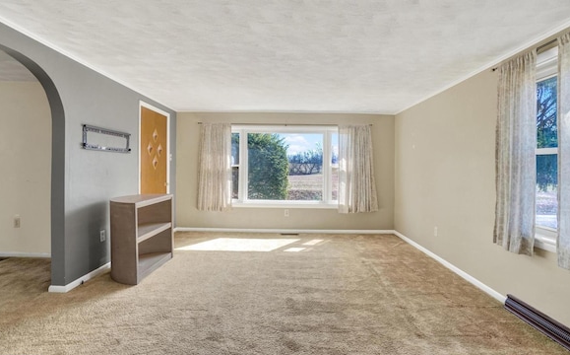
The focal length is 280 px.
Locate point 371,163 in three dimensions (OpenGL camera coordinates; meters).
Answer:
(1.64, 0.27, -5.15)

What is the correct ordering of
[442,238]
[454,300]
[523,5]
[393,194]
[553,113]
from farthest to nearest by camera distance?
[393,194] → [442,238] → [454,300] → [553,113] → [523,5]

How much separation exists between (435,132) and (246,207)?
3471mm

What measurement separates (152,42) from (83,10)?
54 cm

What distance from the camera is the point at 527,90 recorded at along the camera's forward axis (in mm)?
2217

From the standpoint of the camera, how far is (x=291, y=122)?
5.29m

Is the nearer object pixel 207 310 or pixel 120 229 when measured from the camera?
pixel 207 310

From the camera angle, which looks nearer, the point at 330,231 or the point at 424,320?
the point at 424,320

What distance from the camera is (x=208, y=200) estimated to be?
526cm

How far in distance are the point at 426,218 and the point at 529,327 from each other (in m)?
2.02

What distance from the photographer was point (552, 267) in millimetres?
2060

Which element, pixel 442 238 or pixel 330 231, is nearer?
pixel 442 238

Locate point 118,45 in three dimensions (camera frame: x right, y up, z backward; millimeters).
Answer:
(-1482, 1173, -2520)

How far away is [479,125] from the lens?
2.86m

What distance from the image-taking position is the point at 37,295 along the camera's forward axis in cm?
264

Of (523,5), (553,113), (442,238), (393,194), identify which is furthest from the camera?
(393,194)

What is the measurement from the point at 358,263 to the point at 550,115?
7.97 ft

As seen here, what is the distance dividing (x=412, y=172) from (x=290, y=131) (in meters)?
2.32

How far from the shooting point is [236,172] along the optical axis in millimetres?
5483

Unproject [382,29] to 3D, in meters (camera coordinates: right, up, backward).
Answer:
(0.74, 1.12, -2.08)

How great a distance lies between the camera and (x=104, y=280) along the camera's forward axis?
300 centimetres

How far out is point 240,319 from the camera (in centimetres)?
224

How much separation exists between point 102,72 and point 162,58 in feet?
3.16
